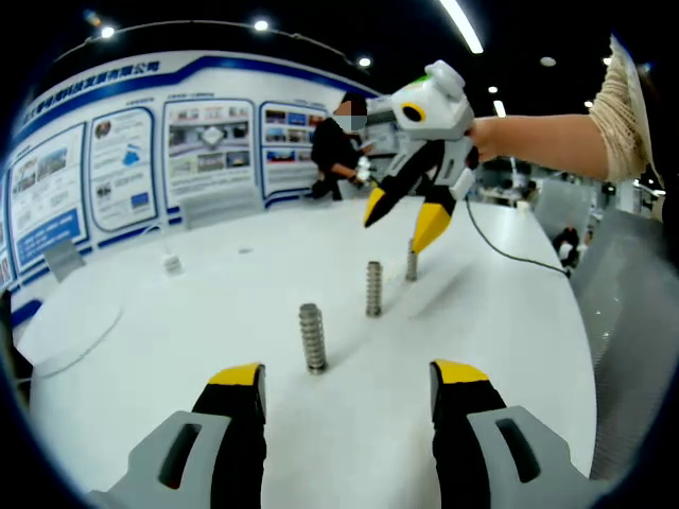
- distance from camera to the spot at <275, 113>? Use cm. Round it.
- Close to 200 cm.
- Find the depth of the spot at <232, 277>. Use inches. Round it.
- 13 in or so.
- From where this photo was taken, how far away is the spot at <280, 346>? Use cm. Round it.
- The spot at <280, 346> sits about 19 cm away.
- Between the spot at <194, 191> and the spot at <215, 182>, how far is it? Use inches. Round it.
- Straight line: 9 in.
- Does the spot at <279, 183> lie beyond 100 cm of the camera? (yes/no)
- yes
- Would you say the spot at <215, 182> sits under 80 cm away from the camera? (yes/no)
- no
